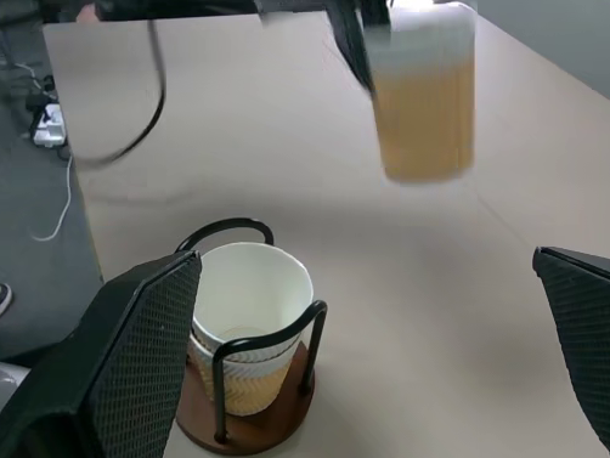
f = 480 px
Give the depth of the point at 579,276 relative to the camera.
about 8.7 cm
If I'm looking through this camera, how far away is the point at 553,233?
about 51.8 cm
Find the depth of the point at 128,440.
about 6.8 cm
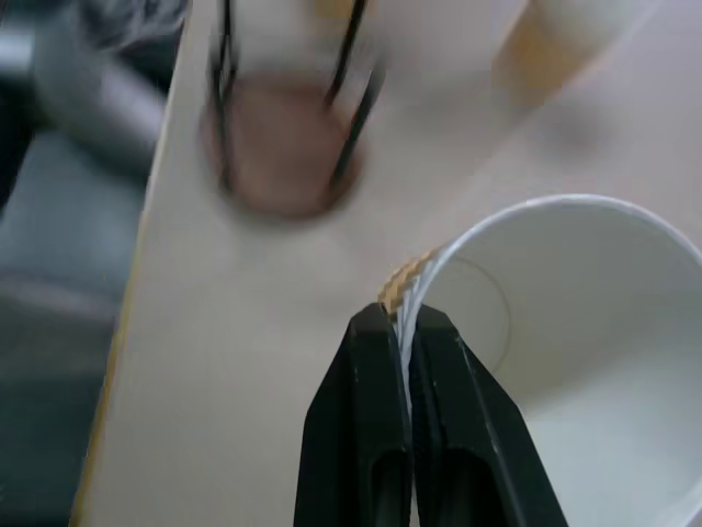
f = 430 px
Give the depth of the point at 303,246 relative to the camera.
about 27.3 cm
If I'm looking through this camera, how far away is the point at 226,214?
about 26.7 cm
Find the depth of the point at 425,412.
about 6.4 cm
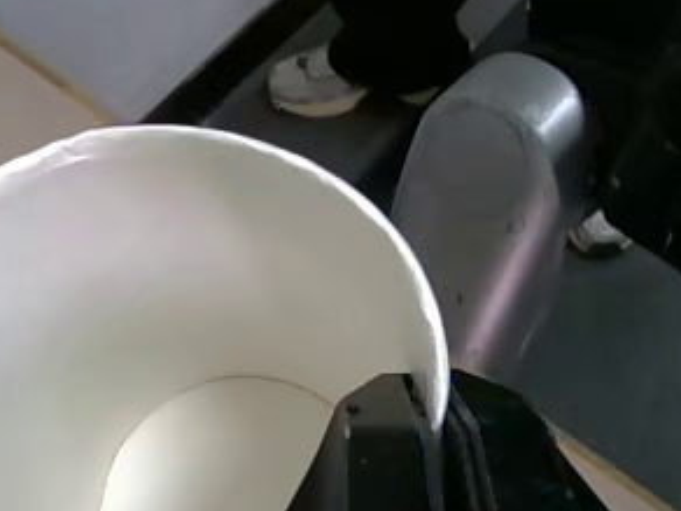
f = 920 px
Give the depth of the point at 630,220 relative to the camera.
about 36.5 cm
If I'm looking through this camera, how far away is the point at 15,367?
about 11.8 cm
Find the depth of the point at 399,409.
about 8.2 cm
